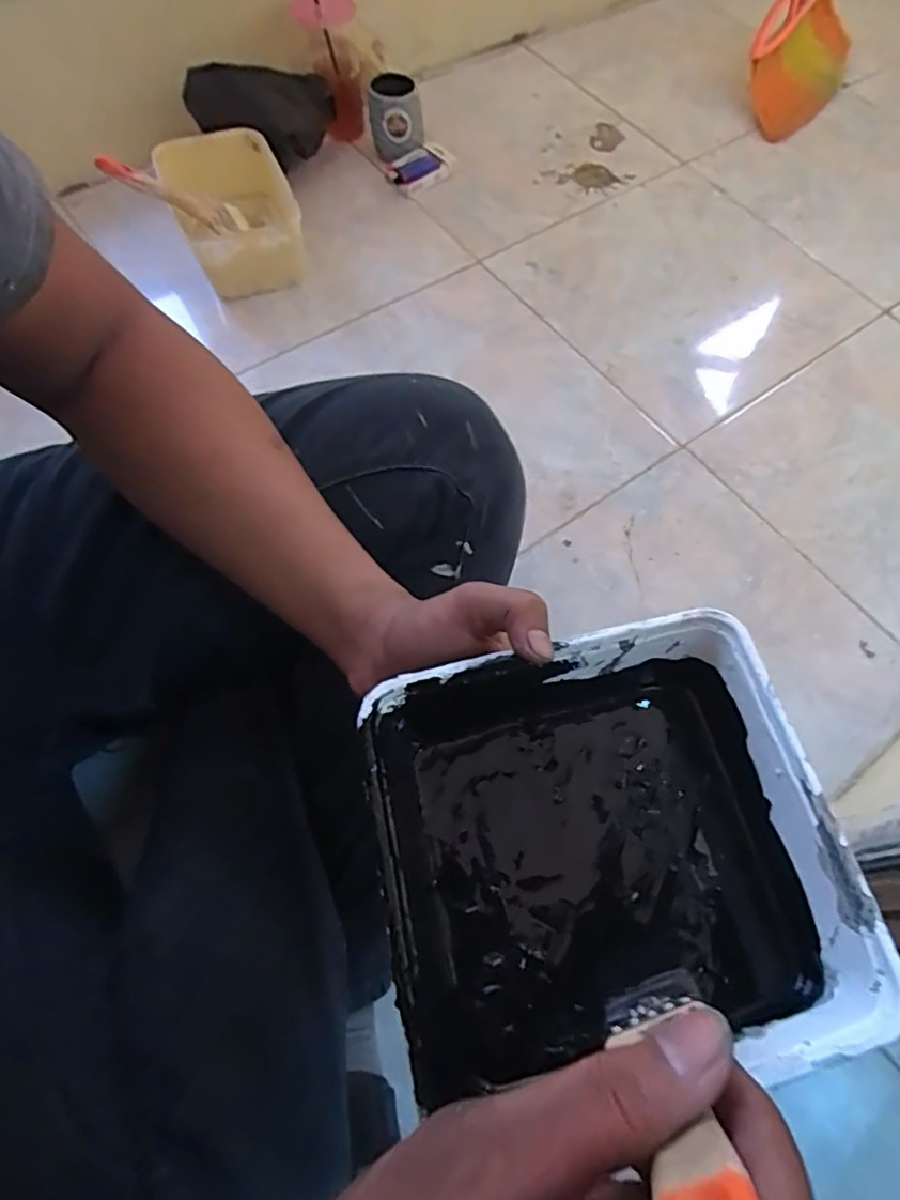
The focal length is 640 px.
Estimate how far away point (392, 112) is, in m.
0.884
